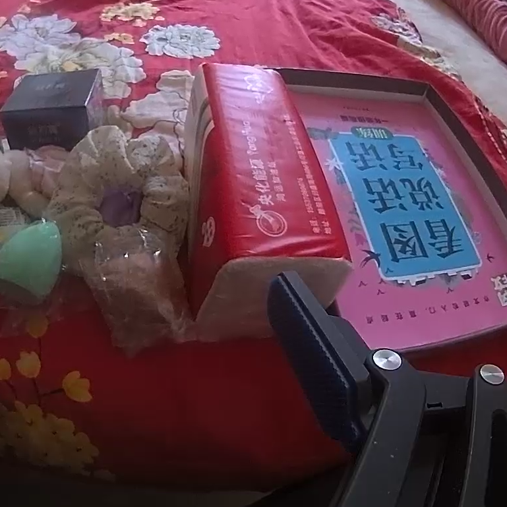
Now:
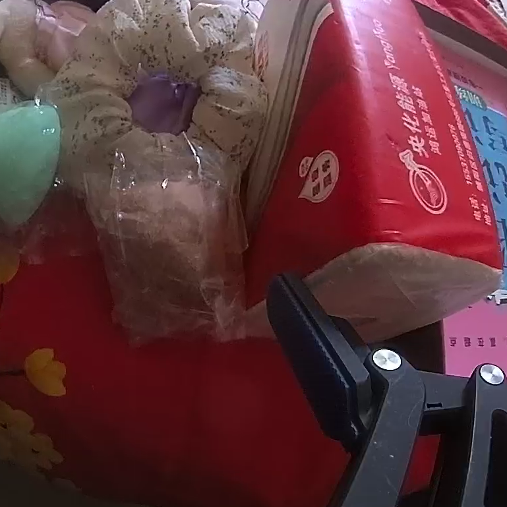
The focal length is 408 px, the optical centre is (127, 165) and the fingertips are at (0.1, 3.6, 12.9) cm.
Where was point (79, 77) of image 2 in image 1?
[65, 200]
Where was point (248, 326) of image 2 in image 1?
[196, 331]
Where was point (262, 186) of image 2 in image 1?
[192, 242]
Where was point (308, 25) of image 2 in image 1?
[201, 136]
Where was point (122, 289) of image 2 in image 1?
[114, 323]
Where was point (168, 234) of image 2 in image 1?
[132, 283]
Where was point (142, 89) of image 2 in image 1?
[106, 200]
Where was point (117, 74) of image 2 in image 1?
[88, 195]
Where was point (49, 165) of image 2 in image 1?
[57, 257]
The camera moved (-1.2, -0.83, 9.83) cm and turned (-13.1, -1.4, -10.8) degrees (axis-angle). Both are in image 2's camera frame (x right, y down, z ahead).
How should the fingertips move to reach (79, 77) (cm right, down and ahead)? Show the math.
Match in image 1: (65, 200)
Lens distortion: too large to triangulate
Estimated depth: about 16.7 cm
Right of the camera = (x - centre x) * depth / focal length = (79 - 127) * 16.7 / 408 = -2.0 cm
Down from the camera = (y - centre y) * depth / focal length = (77 - 165) * 16.7 / 408 = -3.6 cm
Offset = (right, down, depth) - fingertips = (-2.0, -3.6, 16.7) - (0.1, 3.6, 12.9) = (-2.1, -7.2, 3.8) cm
Would closing now pinch that exact spot? no
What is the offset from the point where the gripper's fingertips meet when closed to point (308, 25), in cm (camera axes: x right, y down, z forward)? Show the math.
Match in image 1: (201, 136)
Lens distortion: too large to triangulate
Estimated depth: about 14.6 cm
Right of the camera: about 7.3 cm
Down from the camera: about -5.6 cm
Offset = (right, down, depth) - fingertips = (7.3, -5.6, 14.6) - (0.1, 3.6, 12.9) = (7.2, -9.2, 1.7) cm
Would closing now pinch that exact spot? no
